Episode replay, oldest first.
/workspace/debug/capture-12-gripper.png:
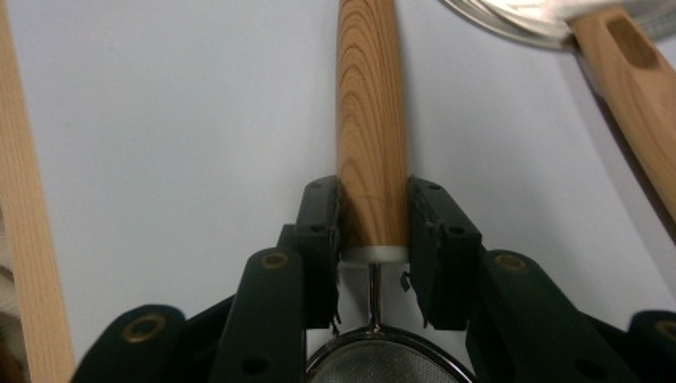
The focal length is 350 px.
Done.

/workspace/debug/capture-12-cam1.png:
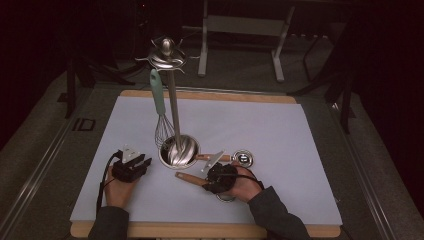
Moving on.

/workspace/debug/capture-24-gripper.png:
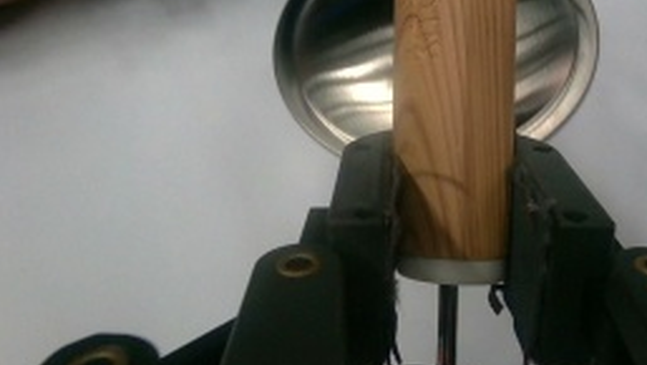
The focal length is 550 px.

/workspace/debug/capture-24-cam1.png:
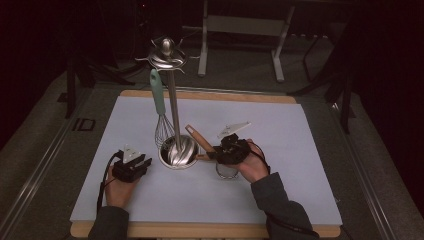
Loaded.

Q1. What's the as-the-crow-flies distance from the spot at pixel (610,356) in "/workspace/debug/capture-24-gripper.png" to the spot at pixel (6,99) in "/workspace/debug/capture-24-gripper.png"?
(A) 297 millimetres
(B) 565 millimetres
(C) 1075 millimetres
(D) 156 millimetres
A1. (A)

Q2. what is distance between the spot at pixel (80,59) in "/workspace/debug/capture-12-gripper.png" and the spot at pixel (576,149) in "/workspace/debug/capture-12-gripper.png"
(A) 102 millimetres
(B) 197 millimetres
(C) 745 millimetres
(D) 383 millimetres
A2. (B)

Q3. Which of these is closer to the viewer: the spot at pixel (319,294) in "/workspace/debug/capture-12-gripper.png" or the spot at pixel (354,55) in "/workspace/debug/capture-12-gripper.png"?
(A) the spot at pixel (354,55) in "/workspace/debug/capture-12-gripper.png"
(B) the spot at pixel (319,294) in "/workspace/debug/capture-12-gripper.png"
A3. (B)

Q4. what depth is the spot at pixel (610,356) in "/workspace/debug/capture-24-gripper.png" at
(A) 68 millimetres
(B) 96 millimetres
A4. (A)

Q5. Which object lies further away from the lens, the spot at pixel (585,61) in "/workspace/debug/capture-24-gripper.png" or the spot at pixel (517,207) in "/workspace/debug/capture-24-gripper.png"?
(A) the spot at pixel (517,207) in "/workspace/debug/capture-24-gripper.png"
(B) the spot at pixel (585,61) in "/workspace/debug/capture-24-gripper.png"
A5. (B)

